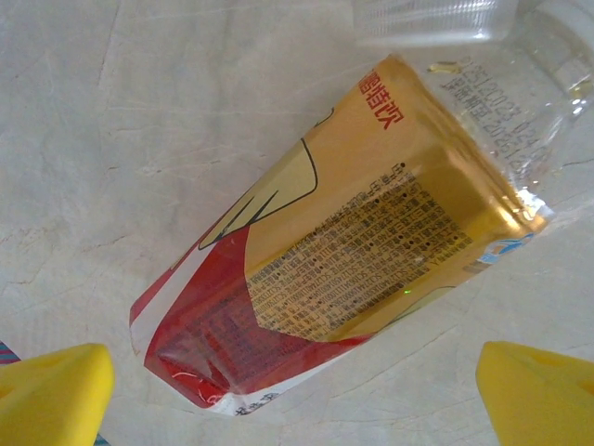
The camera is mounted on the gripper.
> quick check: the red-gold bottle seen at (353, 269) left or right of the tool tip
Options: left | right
right
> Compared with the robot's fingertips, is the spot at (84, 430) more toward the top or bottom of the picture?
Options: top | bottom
bottom
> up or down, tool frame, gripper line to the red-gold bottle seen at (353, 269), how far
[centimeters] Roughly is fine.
up by 2 centimeters
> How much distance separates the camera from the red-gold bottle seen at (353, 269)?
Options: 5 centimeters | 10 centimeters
10 centimeters
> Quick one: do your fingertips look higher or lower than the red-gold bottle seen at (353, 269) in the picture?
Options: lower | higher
lower
